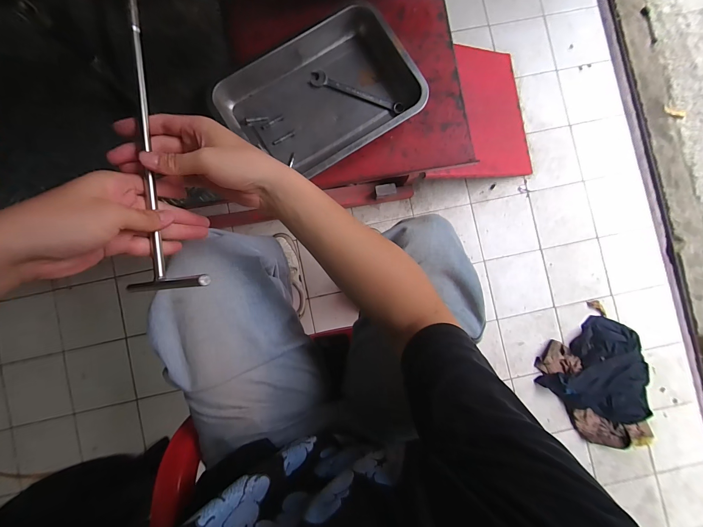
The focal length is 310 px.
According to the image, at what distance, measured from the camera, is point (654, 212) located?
43.70 inches

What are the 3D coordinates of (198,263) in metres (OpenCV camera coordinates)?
(-0.221, 0.000, 0.443)

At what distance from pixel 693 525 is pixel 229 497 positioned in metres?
1.614

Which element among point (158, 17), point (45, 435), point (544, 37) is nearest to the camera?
point (158, 17)

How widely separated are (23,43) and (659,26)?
196.9 centimetres

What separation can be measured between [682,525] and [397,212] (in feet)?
4.683

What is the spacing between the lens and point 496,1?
114.0cm

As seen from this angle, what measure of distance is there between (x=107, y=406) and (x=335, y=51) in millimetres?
1235

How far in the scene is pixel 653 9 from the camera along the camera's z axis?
1192 millimetres

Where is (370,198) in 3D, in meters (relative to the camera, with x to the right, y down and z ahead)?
(0.060, -0.205, 0.974)

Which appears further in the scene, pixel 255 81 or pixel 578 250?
pixel 578 250

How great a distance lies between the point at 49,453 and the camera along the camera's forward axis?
1.003m

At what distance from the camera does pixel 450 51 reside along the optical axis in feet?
1.771

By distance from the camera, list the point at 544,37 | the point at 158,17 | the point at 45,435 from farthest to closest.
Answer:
the point at 544,37 → the point at 45,435 → the point at 158,17

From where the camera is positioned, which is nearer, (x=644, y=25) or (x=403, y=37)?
(x=403, y=37)

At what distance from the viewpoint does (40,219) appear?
224mm

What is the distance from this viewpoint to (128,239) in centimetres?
29.5

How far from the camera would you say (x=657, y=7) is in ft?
3.880

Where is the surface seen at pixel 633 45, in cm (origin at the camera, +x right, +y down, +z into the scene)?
(107.5, -83.1, 116.9)

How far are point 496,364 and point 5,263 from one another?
1.148m

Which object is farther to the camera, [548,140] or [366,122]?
[548,140]

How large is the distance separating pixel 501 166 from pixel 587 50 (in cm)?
58.1

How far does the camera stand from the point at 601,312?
1050mm
